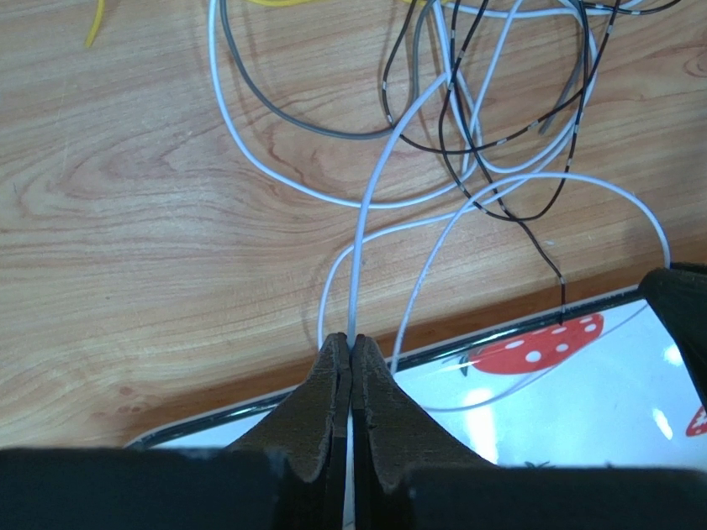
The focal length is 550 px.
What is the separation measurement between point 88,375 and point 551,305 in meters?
0.215

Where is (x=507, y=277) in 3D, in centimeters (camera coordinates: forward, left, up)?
(24.9, -7.0, -0.6)

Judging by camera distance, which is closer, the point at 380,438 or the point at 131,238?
the point at 380,438

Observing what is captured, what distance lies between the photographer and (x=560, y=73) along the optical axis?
212mm

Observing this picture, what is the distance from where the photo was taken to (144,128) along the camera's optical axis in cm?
19.9

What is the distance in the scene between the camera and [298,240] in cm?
22.7

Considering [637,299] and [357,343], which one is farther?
[637,299]

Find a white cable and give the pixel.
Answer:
(357, 252)

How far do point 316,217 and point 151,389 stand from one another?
11.1 centimetres

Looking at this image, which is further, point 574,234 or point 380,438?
point 574,234

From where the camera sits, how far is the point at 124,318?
0.231m

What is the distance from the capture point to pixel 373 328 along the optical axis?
0.823ft

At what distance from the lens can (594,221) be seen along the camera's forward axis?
243 millimetres

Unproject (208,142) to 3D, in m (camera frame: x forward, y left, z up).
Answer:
(0.204, 0.054, 0.046)

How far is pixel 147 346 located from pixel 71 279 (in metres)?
0.042

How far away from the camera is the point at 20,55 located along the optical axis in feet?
0.602

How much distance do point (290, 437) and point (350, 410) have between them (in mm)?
16

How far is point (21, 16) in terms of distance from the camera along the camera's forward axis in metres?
0.178
